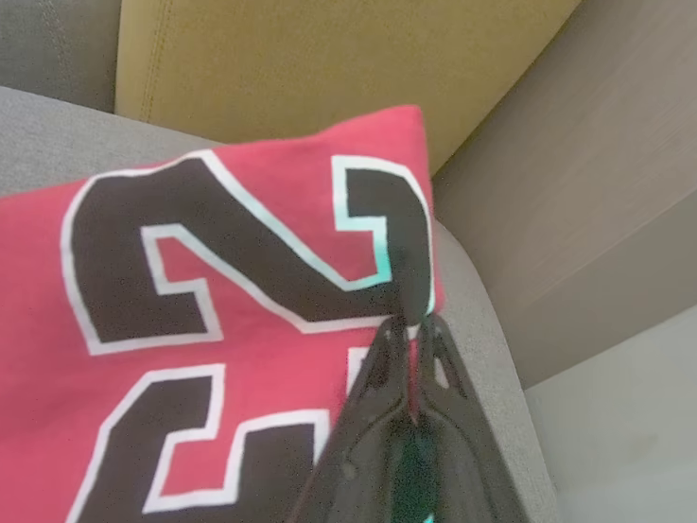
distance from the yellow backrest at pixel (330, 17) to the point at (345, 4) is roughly 1.4 cm
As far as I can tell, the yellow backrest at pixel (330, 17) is 33.7 cm from the camera.
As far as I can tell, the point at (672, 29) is 31.8 cm from the camera.
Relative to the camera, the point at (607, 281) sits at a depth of 36.4 cm.
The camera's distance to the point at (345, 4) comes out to 33.0 cm.
